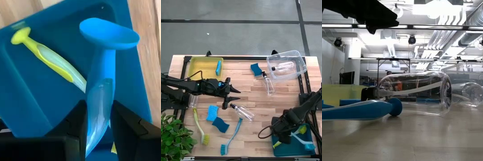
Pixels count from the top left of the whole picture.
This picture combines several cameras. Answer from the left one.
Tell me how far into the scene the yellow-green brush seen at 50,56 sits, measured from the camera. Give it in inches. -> It's 7.6 in away.
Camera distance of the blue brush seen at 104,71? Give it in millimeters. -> It's about 87 mm away.
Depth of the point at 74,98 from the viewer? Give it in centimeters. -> The camera is 24.6 cm from the point at 74,98.
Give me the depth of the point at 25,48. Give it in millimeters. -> Somewhere near 217 mm.
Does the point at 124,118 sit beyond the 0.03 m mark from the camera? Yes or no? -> yes
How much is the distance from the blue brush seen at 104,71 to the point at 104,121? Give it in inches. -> Estimated: 1.4 in.
